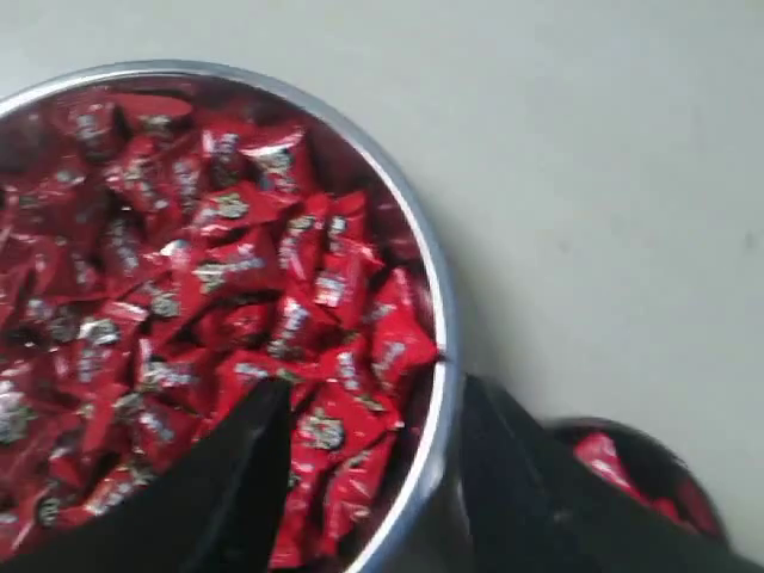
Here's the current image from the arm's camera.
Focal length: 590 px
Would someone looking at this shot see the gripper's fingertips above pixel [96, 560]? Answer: yes
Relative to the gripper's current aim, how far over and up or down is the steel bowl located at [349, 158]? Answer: 1 centimeter left, 3 centimeters up
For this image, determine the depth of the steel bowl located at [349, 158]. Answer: approximately 25 centimeters
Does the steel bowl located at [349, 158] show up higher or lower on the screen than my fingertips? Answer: higher
